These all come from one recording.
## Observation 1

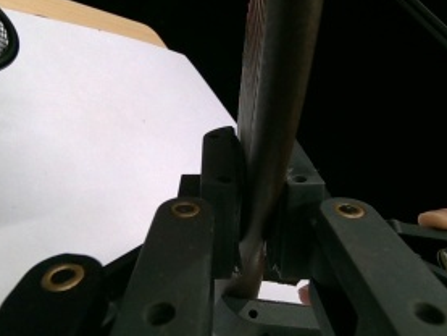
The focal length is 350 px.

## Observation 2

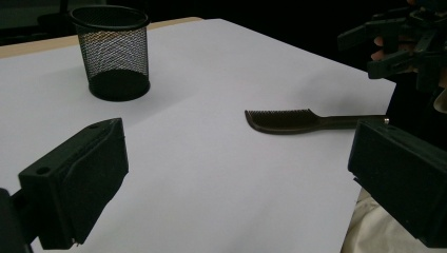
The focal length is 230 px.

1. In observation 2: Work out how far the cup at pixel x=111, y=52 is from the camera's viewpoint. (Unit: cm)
26.5 centimetres
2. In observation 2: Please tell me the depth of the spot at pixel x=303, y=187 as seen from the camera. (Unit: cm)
24.4 centimetres
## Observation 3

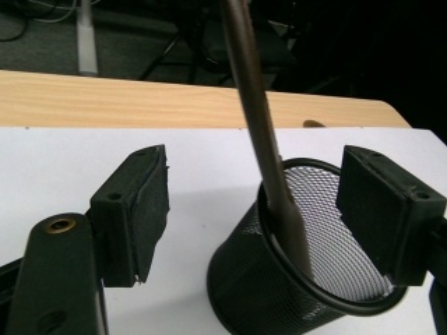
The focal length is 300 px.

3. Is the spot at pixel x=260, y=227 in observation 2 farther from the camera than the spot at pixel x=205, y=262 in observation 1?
yes
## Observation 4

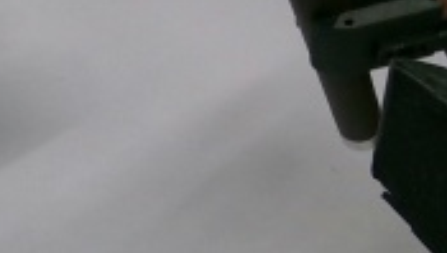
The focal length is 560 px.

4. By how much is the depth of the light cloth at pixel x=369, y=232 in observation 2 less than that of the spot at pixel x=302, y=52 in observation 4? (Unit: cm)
25.8 centimetres
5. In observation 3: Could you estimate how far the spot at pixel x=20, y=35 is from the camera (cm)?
127.2 centimetres
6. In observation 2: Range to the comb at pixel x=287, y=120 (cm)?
32.6 centimetres
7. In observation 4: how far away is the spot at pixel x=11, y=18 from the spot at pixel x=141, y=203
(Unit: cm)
18.0 centimetres
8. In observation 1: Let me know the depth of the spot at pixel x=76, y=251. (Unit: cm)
25.9 centimetres
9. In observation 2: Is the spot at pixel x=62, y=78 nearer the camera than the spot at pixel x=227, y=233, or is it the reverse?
the spot at pixel x=227, y=233
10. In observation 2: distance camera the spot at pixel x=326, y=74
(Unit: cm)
49.5 centimetres
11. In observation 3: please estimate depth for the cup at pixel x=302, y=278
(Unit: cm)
13.0 centimetres
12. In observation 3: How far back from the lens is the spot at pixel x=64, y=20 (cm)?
144.0 centimetres
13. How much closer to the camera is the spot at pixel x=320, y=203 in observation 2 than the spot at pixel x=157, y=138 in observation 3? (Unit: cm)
5.7 centimetres
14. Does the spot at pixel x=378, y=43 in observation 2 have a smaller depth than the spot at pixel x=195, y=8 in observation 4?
yes
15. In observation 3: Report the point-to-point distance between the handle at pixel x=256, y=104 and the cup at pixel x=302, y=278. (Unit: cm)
8.0 centimetres
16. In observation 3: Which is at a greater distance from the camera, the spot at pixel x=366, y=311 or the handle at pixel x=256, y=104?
the spot at pixel x=366, y=311
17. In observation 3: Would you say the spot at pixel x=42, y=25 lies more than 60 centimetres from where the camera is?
yes
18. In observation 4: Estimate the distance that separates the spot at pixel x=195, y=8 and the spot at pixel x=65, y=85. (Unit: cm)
16.2 centimetres
